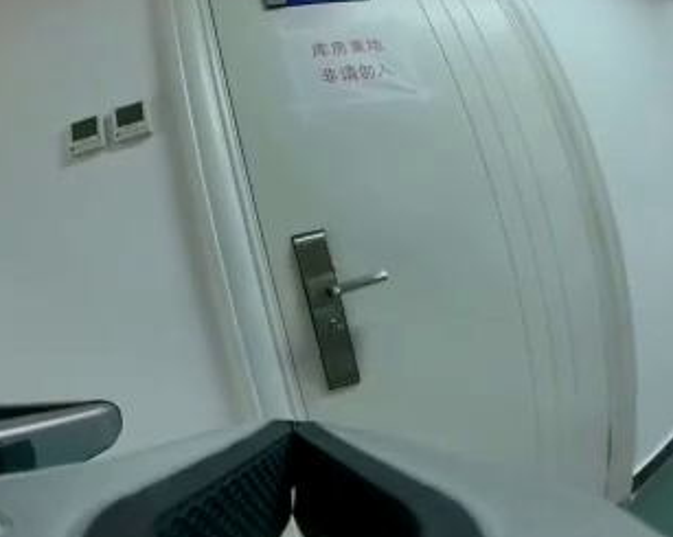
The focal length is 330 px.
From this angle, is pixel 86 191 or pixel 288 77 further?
pixel 288 77

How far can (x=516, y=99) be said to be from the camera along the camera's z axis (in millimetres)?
793

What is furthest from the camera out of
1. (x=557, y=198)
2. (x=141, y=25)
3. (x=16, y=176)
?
(x=557, y=198)

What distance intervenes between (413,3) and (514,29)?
0.331m

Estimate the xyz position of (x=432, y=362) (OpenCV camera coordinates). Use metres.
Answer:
(0.214, 0.207, 0.714)

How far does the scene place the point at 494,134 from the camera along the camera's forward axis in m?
0.771

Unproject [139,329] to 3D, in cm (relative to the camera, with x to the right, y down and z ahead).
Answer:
(-39.1, 12.7, 58.8)

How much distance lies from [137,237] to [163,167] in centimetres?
15.6

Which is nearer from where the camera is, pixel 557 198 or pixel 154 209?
pixel 154 209

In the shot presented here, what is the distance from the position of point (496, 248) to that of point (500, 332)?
7.68 inches

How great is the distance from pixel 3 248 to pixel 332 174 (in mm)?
760

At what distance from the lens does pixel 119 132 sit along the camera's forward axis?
0.585 meters

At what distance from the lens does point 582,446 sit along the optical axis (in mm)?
798

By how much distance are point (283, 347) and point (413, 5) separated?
0.935 meters

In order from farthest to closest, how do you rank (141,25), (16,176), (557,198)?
(557,198) > (141,25) > (16,176)

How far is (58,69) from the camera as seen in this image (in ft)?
1.811

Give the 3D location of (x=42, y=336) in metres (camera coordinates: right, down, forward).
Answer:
(-0.614, 0.153, 0.538)

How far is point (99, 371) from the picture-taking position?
1.854 feet

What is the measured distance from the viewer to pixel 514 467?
0.751 m

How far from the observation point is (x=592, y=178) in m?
0.816

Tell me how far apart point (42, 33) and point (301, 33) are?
687 mm

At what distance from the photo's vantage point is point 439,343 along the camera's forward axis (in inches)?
28.28
